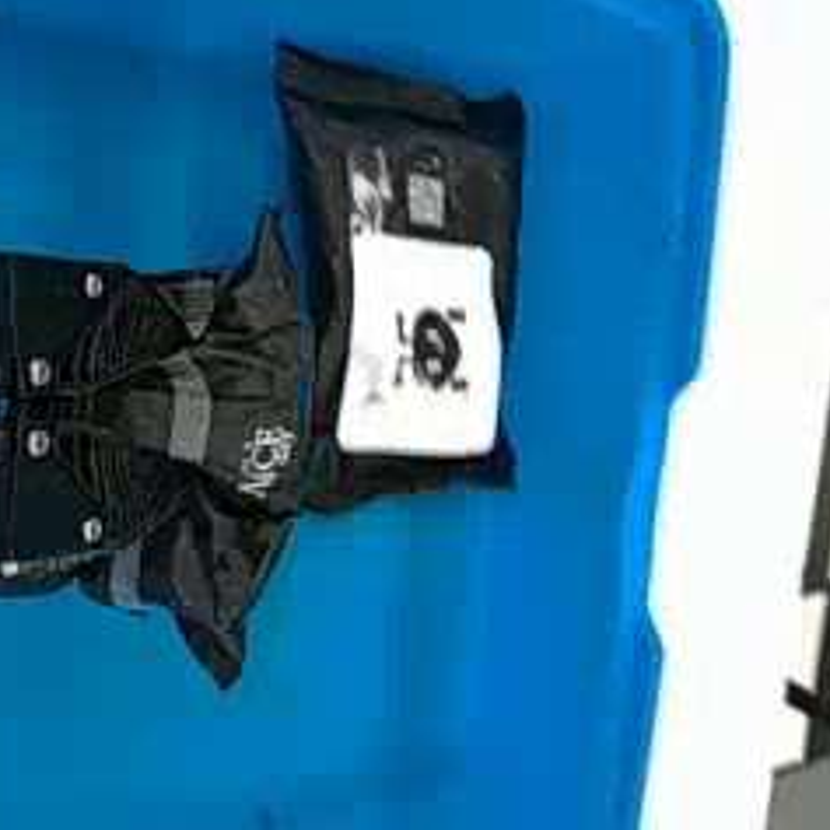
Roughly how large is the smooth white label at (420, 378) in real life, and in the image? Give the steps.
Actual span ≈ 6.4 cm
Opposite edges: (415, 454), (431, 244)
Span in the image = sqrt((431 - 415)^2 + (454 - 244)^2) = 211 px
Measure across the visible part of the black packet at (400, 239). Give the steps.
Actual span ≈ 12.7 cm
Opposite edges: (400, 78), (400, 492)
Span in the image = 492 - 78 = 414 px
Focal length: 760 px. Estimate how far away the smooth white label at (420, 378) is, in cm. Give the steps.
Depth = focal length * actual span / span in the image = 760 * 6.4 / 211 = 23.1 cm
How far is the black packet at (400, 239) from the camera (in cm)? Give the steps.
Depth = focal length * actual span / span in the image = 760 * 12.7 / 414 = 23.3 cm
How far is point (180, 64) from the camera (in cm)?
21.7
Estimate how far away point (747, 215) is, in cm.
33.7
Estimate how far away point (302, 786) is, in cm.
27.9
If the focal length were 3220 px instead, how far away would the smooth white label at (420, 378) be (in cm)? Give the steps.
Depth = focal length * actual span / span in the image = 3220 * 6.4 / 211 = 97.7 cm
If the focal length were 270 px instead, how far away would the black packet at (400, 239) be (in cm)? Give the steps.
Depth = focal length * actual span / span in the image = 270 * 12.7 / 414 = 8.3 cm
